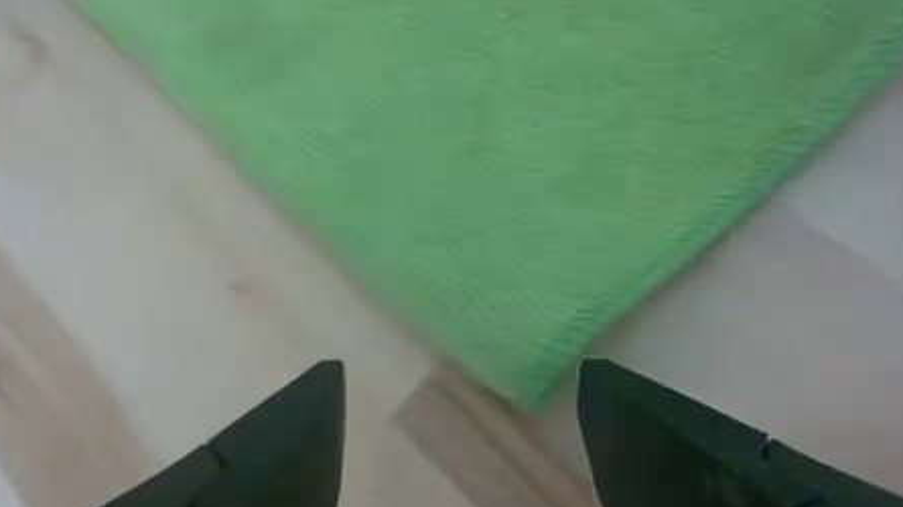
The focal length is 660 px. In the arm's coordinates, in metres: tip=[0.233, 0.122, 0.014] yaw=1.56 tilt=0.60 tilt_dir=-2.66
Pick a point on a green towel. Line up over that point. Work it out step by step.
Green towel: pixel (516, 84)
Going straight down, the gripper lands at: (497, 379)
Gap right in the picture ≈ 0.005 m
Gap up in the picture ≈ 0.067 m
Picture right, in the arm's axes = (cos(yaw), sin(yaw)) = (cos(1.56), sin(1.56)) = (0.011, 1.000)
Picture up, in the arm's axes = (-sin(yaw), cos(yaw)) = (-1.000, 0.011)
Move = gap right × picture right + gap up × picture up = 0.005 × (0.011, 1.000) + 0.067 × (-1.000, 0.011) = (-0.067, 0.006) m
New position = tip + move = (0.233, 0.122) + (-0.067, 0.006) = (0.166, 0.128) m
Distance to move = √((-0.067)² + 0.006²) = 0.067 m
Lined up already (within 0.02 m)? 0.067 ≥ 0.02, so no
